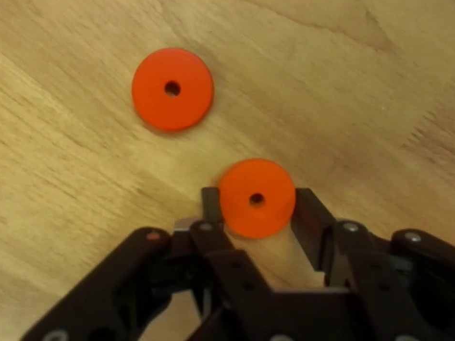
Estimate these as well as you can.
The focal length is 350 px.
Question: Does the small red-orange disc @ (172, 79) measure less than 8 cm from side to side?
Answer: Yes

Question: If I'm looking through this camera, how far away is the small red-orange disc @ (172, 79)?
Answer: Around 15.5 cm

